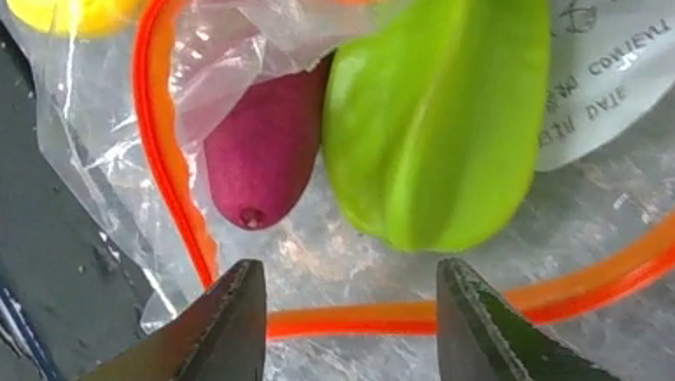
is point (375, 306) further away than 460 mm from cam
no
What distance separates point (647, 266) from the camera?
roughly 18.3 cm
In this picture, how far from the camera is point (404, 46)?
roughly 18.5 cm
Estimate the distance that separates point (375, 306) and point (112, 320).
roughly 10.5 cm
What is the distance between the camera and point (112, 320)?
roughly 27.9 cm
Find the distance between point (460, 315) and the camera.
roughly 11.2 cm
